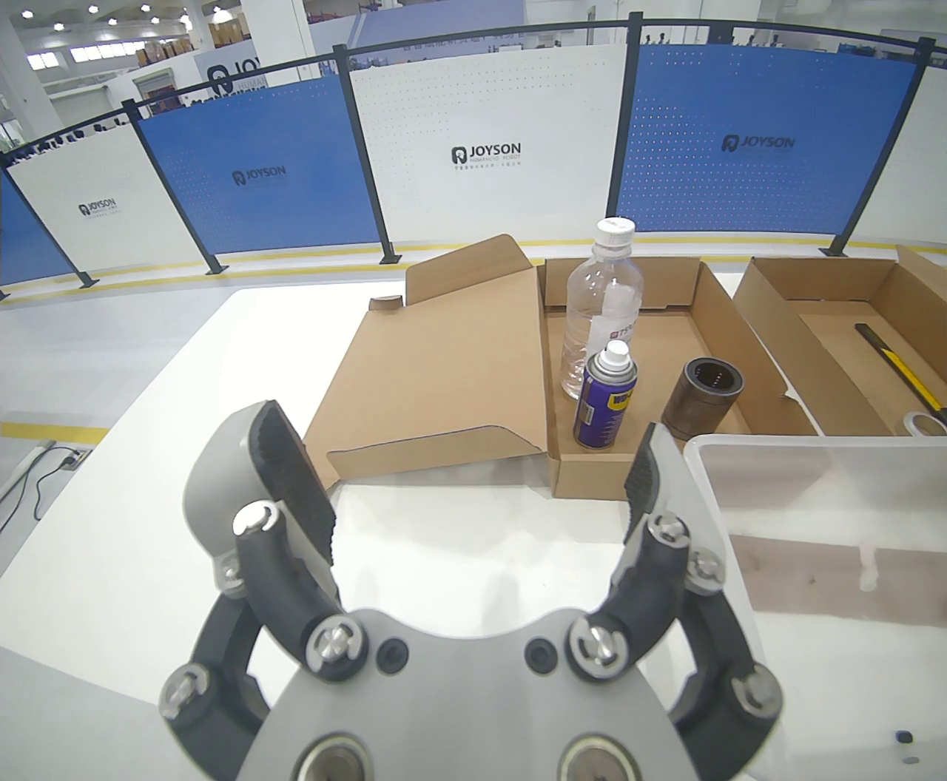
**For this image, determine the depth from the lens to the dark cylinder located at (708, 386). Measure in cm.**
33.1 centimetres.

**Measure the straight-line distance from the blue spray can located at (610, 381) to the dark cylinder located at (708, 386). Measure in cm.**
12.0 centimetres.

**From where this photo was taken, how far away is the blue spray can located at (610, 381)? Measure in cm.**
28.8 centimetres.

